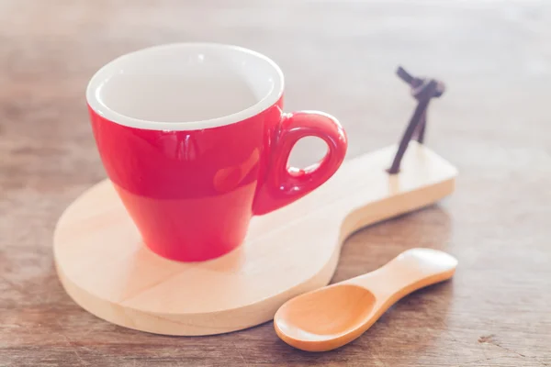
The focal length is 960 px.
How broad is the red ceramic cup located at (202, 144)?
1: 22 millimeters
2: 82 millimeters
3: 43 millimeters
2
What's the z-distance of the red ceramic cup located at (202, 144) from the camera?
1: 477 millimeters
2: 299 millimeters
2
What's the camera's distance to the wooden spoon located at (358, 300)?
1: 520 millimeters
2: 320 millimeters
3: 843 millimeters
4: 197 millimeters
2
